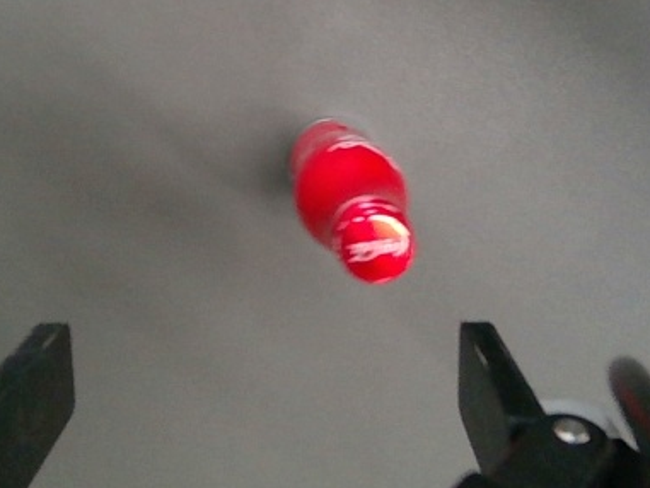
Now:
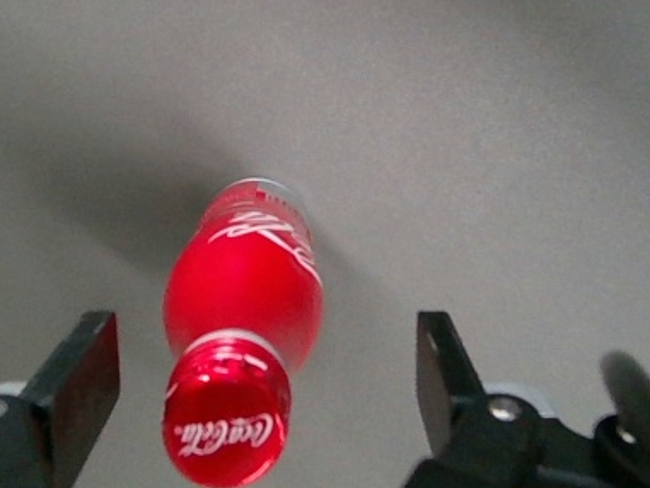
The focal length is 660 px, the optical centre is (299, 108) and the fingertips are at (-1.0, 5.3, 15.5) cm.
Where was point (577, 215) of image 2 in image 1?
[582, 144]
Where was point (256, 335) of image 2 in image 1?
[379, 196]
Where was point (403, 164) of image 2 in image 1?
[446, 105]
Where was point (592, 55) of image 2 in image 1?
[593, 18]
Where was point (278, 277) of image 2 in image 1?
[380, 167]
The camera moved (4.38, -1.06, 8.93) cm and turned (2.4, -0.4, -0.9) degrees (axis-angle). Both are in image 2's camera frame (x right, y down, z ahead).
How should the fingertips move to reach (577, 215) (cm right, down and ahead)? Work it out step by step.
In image 1: (582, 144)
Lens distortion: small
With the camera's turn undone = (582, 144) rotated by (-2.4, 0.4, 0.9) degrees = (588, 176)
Shift in y = 176 - 215 = -39 px
Pixels from centre = 176 - 108 = 68 px
Depth = (focal length * move down - pixels from centre * move ahead) / shift = (660 * (-1.06) - 68 * 8.93) / (-39) = (-699.6 - 607.24) / (-39) = -1306.84 / (-39) = 33.5 cm
Right of the camera ≈ 14.3 cm
Down from the camera ≈ 5.5 cm
From the fingertips = (right, down, depth) - fingertips = (14.3, 5.5, 33.5) - (-1.0, 5.3, 15.5) = (15.3, 0.2, 18.0) cm
Would the fingertips close on that exact spot? no
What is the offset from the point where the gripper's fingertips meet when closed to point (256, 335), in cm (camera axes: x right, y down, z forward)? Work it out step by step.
In image 1: (379, 196)
Lens distortion: small
With the camera's turn undone = (379, 196) rotated by (-2.4, 0.4, 0.9) degrees = (383, 226)
Shift in x = 383 - 256 = 127 px
Pixels from centre = 383 - 299 = 84 px
Depth = (focal length * move right - pixels from centre * move ahead) / shift = (660 * 4.38 - 84 * 8.93) / 127 = (2890.8 - 750.12) / 127 = 2140.68 / 127 = 16.9 cm
Right of the camera = (x - centre x) * depth / focal length = (256 - 299) * 16.9 / 660 = -1.1 cm
Down from the camera = (y - centre y) * depth / focal length = (335 - 108) * 16.9 / 660 = 5.8 cm
From the fingertips = (right, down, depth) - fingertips = (-1.1, 5.8, 16.9) - (-1.0, 5.3, 15.5) = (-0.1, 0.5, 1.4) cm
Would the fingertips close on that exact spot? maybe
